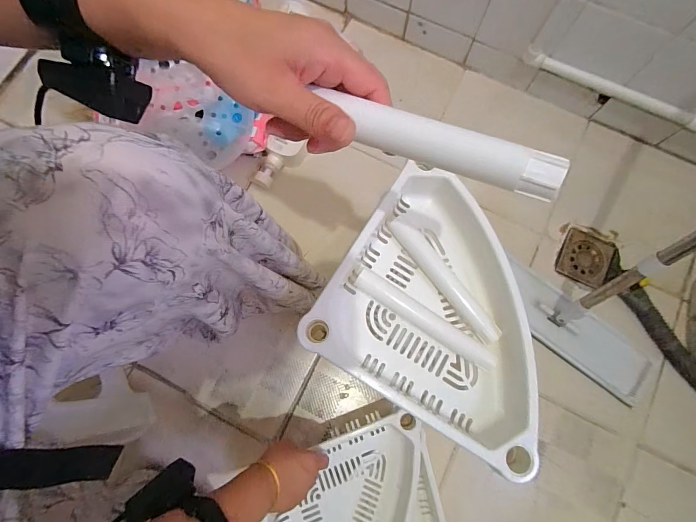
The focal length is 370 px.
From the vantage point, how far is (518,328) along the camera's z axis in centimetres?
42.8

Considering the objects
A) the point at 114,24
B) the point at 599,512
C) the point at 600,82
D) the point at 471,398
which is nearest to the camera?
the point at 114,24

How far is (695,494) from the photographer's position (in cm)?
68.1

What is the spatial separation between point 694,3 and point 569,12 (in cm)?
17.1

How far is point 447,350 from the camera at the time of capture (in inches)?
17.50

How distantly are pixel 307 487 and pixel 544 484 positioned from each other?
45.5 cm

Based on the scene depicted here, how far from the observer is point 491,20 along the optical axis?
2.448ft

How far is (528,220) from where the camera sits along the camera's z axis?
77.9 cm

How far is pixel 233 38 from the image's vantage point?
0.206 meters

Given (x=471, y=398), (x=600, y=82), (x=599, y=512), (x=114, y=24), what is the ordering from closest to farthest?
(x=114, y=24) < (x=471, y=398) < (x=599, y=512) < (x=600, y=82)

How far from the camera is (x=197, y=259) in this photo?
25.8 cm

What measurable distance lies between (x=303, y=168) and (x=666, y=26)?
2.243 feet

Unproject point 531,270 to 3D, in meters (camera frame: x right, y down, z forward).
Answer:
(0.376, 0.019, 0.752)

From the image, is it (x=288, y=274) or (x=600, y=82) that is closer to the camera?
(x=288, y=274)

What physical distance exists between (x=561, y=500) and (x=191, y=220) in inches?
31.42

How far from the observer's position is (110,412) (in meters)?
0.592

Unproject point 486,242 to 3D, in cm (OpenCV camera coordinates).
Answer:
(17.2, -2.3, 45.4)

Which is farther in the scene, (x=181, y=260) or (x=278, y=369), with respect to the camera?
(x=278, y=369)

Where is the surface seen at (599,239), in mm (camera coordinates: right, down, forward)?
(540, -45, 788)

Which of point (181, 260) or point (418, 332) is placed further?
point (418, 332)

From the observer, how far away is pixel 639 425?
701 mm

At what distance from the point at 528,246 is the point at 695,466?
0.509 meters

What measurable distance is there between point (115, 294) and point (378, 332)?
29.3 centimetres
